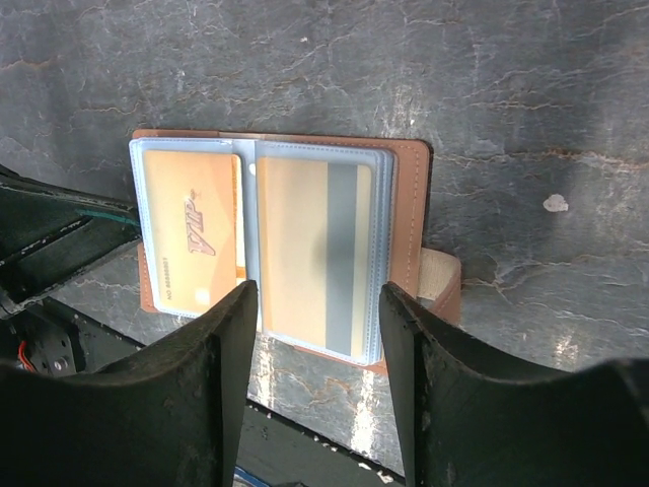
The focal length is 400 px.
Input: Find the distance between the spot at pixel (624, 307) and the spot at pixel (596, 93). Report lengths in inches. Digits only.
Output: 3
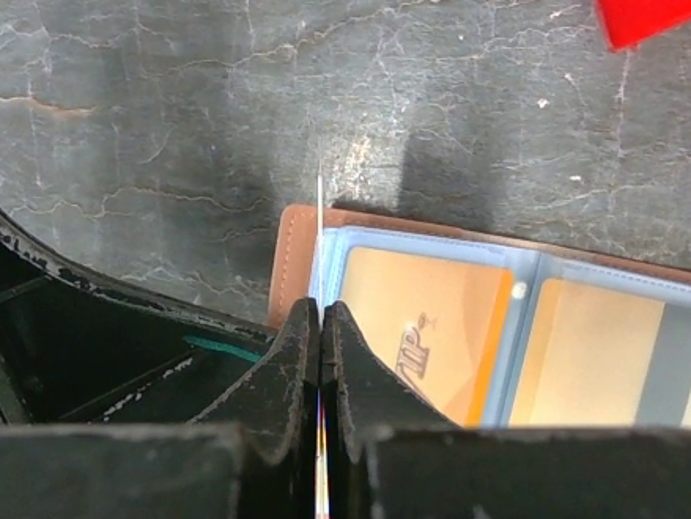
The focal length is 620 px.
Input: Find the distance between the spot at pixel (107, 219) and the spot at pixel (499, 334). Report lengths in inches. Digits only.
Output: 6
